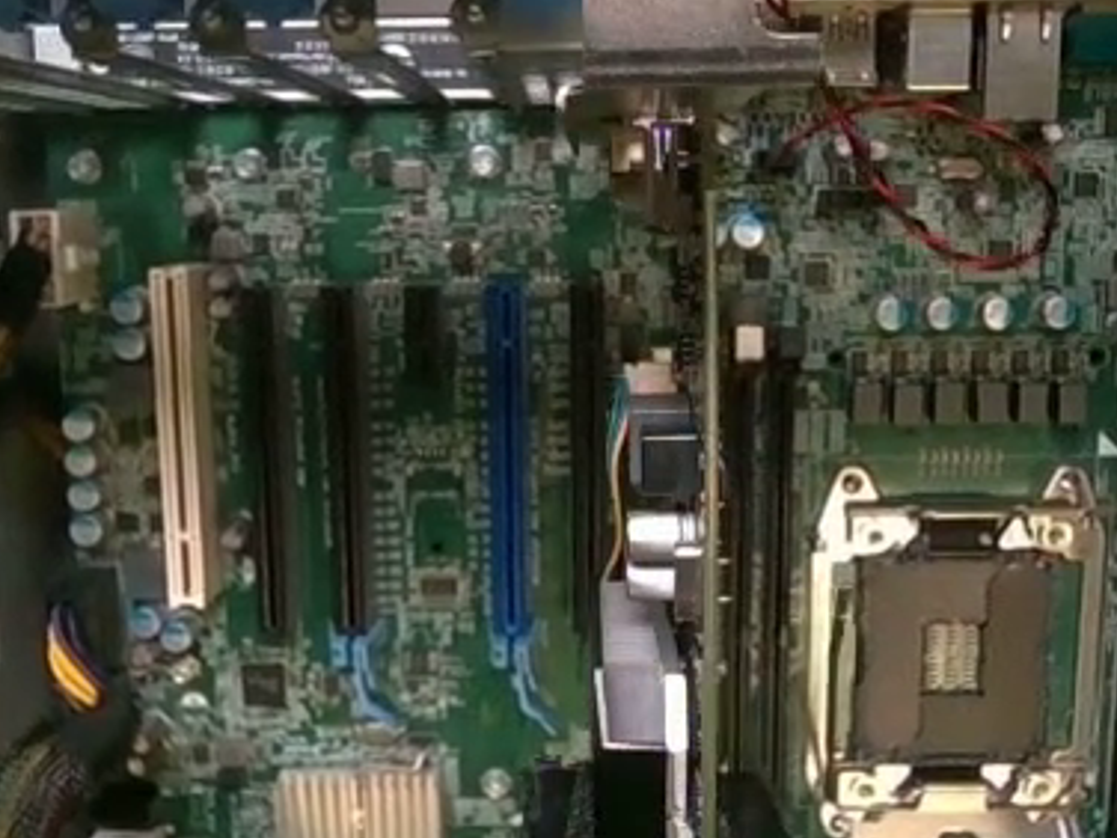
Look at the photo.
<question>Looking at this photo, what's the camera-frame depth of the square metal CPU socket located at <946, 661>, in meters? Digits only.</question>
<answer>0.305</answer>
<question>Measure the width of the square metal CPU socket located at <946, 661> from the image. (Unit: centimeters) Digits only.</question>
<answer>7.7</answer>
